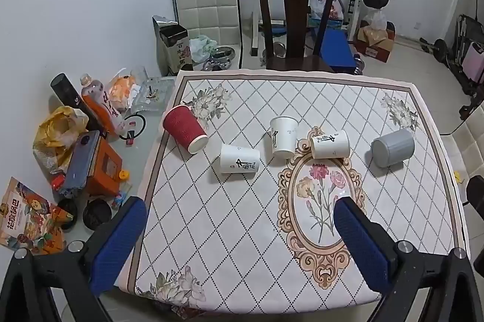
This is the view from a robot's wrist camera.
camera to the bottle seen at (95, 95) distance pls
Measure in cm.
The depth is 51.6 centimetres.
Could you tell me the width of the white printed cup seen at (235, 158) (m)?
I'd put it at 0.060 metres.
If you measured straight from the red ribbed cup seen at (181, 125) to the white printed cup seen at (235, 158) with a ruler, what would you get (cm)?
16.8 centimetres
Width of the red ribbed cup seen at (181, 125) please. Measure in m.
0.075 metres
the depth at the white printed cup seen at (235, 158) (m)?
That's 0.511 metres.
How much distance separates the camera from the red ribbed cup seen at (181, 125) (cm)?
56.9 centimetres from the camera.
